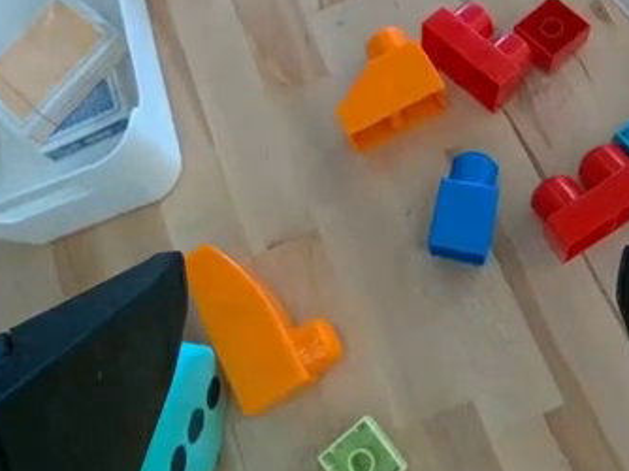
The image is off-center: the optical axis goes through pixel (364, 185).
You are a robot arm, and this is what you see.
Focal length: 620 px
how far away is the small green square tile from the gripper's fingertips in x, y and z? use inches and camera axes x right, y down, z forward, measuring from the fingertips. -> [-0.4, 4.8, 7.8]
